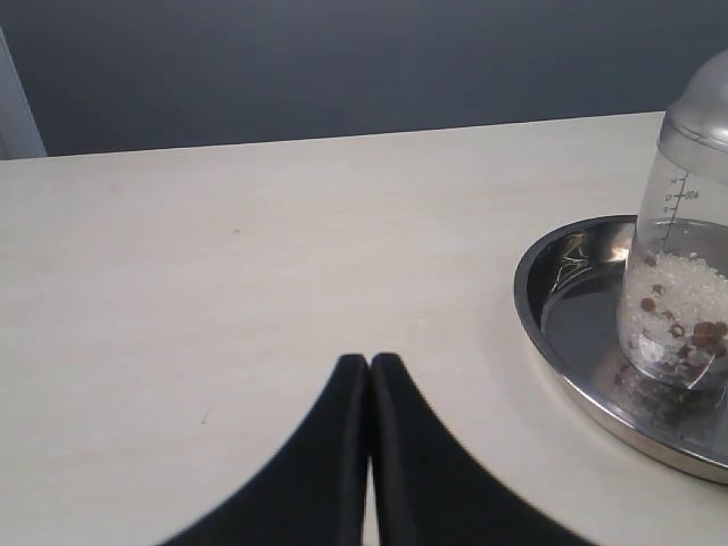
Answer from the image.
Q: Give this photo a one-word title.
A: Tabletop
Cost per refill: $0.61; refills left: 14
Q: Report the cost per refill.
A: $0.61 per refill
Q: For this image, is the camera closer to point <636, 393> or not, when compared with point <602, 176>? (yes/no)
A: Yes
Q: depth from camera for the dish at <546, 299>
Reply in plain English.
A: 41.1 cm from the camera.
Q: Tell me the distance from the viewpoint to point <486, 427>. Reply in plain English.
A: Depth: 32.6 cm.
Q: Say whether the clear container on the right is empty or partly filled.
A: Partly filled
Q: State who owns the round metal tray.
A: Can't tell from the photo
Q: What's the distance between the dish at <546, 299> and point <76, 348>? Reply in plain English.
A: The distance is about 33.1 cm.
